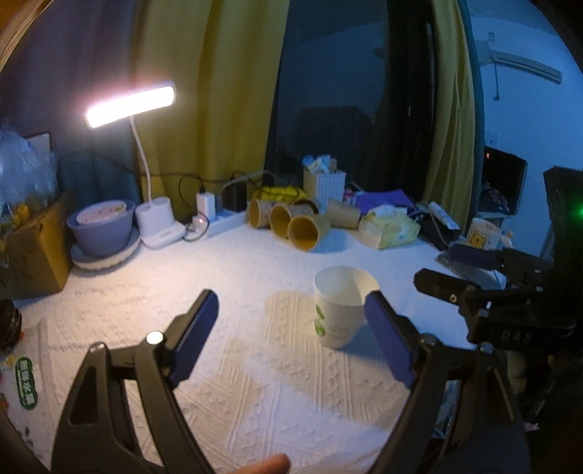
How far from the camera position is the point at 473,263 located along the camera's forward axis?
0.163 metres

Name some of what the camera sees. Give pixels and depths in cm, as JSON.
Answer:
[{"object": "white paper cup", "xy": [340, 305], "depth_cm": 20.0}, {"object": "white textured cloth", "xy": [255, 383], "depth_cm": 19.2}]

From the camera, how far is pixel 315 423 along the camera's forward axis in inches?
6.04

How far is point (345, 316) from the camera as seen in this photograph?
0.206 m

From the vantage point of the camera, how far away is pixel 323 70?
0.699m

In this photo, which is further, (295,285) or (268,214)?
(268,214)

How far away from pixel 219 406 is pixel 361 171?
116.0 centimetres

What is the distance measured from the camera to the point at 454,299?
111 mm

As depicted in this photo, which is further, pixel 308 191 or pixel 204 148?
pixel 308 191

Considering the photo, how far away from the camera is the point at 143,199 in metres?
0.427

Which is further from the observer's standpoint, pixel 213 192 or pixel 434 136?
pixel 434 136

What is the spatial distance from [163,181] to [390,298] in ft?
1.698

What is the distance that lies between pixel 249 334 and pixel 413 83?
4.247 feet

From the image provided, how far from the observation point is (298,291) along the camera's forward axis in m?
0.335

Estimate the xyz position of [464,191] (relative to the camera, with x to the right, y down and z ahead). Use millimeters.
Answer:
(907, -229, 884)

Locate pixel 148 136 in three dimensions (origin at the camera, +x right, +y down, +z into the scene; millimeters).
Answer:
(-292, -204, 360)

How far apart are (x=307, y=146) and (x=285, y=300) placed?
63.8 centimetres

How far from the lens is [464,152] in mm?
833
